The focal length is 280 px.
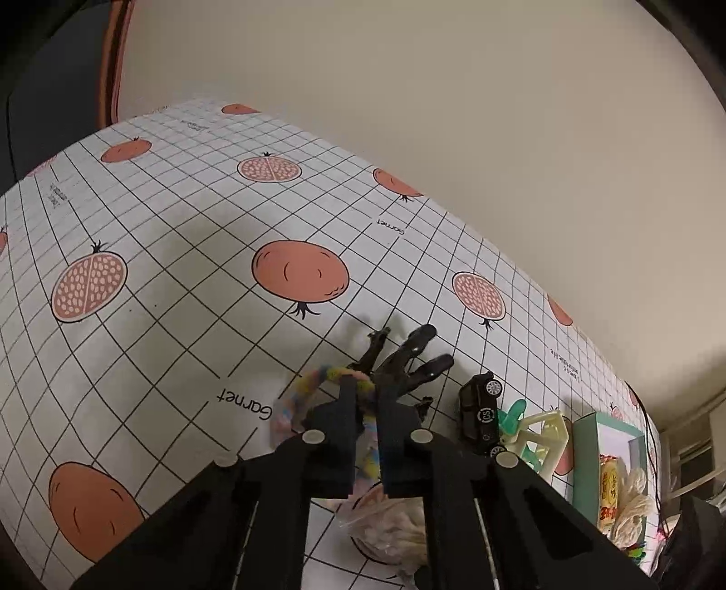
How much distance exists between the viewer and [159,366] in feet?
0.397

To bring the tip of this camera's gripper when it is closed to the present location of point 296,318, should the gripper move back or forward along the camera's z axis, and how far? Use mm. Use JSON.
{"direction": "forward", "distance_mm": 42}

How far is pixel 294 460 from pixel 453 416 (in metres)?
0.138

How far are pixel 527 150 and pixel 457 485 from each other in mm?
395

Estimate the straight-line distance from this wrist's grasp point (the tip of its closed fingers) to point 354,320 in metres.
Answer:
0.065

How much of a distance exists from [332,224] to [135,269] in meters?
0.167

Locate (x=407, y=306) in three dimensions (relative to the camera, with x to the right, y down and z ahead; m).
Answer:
(0.035, -0.004, 0.214)

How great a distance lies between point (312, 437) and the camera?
0.074m

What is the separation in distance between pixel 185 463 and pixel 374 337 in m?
0.138

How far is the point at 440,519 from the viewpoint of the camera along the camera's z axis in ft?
0.144

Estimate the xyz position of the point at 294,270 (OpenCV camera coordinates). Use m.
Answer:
(-0.047, -0.029, 0.193)

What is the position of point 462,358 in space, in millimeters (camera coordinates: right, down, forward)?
(79, 36, 206)

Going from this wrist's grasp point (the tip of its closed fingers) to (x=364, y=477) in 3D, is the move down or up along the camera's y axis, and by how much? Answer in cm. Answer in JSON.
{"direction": "down", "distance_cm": 4.9}

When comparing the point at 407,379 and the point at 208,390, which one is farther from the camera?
the point at 407,379

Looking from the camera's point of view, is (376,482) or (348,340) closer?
(376,482)

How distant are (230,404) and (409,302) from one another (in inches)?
5.84

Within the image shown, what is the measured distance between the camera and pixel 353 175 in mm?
304

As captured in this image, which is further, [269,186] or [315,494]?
[269,186]

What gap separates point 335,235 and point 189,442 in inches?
7.43

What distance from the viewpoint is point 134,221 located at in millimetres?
160

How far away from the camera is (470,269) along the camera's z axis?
28.2 cm

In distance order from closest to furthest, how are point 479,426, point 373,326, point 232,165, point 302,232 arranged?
point 479,426
point 373,326
point 302,232
point 232,165

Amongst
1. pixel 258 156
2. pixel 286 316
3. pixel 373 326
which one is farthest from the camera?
pixel 258 156

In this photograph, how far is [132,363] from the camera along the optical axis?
0.114 m

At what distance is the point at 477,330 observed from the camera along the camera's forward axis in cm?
23.1

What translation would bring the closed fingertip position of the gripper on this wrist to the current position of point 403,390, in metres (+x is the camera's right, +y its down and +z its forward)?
(0.024, 0.010, 0.022)

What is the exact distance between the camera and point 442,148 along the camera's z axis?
32.5 cm
